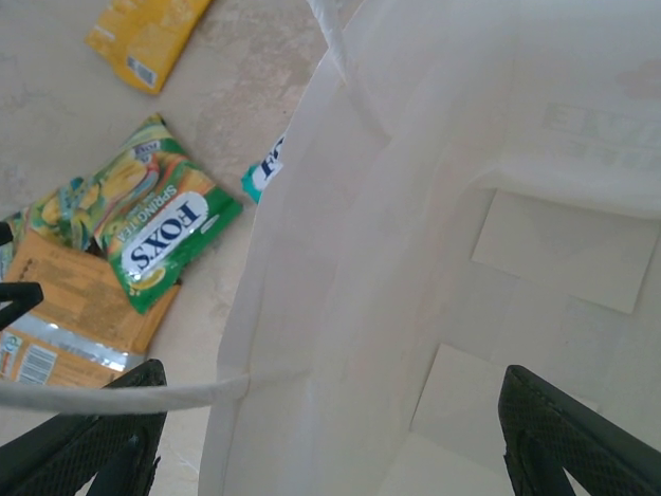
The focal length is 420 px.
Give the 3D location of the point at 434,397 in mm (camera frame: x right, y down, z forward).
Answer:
(78, 113, 314)

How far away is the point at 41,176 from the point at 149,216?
0.712 ft

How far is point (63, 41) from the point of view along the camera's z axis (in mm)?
523

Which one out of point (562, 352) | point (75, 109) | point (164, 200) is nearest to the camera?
point (562, 352)

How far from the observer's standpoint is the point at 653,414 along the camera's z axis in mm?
269

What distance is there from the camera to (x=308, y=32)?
0.400 meters

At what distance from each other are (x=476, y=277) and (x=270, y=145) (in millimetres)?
222

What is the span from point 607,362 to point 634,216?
0.102m

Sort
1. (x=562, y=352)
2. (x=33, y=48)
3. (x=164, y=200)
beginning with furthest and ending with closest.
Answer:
1. (x=33, y=48)
2. (x=164, y=200)
3. (x=562, y=352)

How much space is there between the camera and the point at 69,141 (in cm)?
49.1

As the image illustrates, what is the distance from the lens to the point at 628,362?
0.277 metres

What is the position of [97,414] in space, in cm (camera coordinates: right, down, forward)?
(-4.0, 2.8, 7.1)

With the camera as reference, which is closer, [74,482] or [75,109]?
[74,482]

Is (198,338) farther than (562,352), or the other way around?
(198,338)

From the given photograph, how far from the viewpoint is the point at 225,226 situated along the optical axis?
39.8cm

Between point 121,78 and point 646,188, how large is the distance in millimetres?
518

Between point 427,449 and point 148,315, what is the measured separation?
0.881 feet

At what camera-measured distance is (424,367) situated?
320mm

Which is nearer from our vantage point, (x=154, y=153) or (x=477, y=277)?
(x=477, y=277)

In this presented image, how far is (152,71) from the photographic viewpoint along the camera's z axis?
0.445 m

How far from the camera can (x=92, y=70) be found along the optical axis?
0.496 meters

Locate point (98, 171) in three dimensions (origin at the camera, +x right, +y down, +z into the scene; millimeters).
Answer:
(-237, -78, 423)

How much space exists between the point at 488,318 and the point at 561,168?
0.384ft
